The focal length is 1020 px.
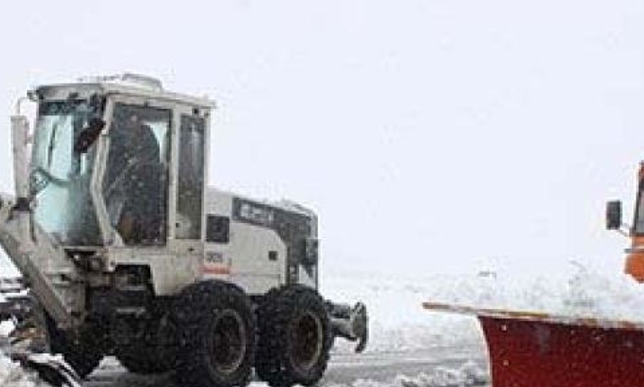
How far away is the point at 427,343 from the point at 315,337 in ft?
23.8

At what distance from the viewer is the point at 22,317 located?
7821 millimetres

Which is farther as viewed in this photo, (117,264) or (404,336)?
(404,336)

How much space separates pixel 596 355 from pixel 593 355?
0.02 meters

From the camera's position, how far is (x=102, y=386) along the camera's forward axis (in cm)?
863

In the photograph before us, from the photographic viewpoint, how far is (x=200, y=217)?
29.7 feet

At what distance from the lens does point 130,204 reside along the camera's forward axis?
8.41 metres

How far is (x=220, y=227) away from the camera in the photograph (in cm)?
931

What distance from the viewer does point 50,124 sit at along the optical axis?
27.6 feet

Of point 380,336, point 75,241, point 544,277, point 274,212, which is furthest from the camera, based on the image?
point 380,336

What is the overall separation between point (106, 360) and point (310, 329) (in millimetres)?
2686

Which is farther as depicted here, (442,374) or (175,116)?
(442,374)

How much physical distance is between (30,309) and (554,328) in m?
3.95

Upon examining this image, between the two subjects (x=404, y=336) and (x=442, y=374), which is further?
(x=404, y=336)

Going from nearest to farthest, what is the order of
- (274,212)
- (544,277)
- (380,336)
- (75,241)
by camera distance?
(544,277)
(75,241)
(274,212)
(380,336)

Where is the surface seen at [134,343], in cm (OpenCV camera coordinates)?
(-158, 127, 847)

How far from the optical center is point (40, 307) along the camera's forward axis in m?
7.88

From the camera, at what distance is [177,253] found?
8.80 m

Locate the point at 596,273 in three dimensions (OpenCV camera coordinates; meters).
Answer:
(1.62, 0.48, 6.28)

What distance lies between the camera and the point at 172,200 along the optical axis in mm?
8723

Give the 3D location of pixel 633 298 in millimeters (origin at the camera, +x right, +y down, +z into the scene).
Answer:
(1731, 596, 5915)

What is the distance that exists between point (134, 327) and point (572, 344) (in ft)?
11.7

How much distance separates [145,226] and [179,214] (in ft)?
1.37
